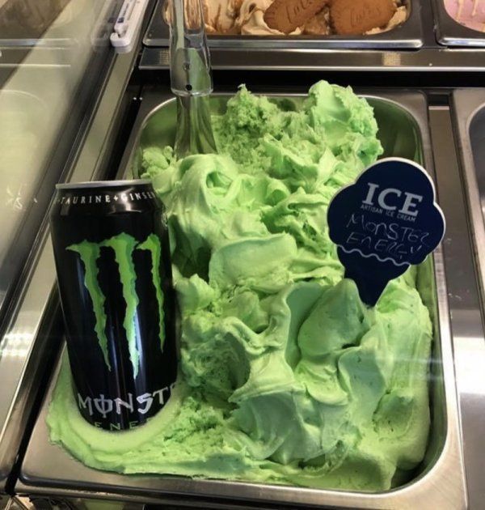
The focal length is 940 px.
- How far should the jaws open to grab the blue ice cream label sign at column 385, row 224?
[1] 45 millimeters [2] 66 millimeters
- 2
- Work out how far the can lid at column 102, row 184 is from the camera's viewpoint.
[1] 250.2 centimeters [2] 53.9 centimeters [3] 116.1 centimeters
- 2
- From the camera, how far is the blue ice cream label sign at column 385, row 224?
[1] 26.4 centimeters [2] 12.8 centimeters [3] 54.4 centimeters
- 3
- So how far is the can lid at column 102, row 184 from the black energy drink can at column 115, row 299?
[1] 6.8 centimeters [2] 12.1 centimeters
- 1
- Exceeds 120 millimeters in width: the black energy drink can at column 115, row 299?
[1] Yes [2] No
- 2
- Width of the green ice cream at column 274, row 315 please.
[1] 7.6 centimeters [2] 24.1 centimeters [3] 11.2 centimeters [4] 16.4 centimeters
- 2
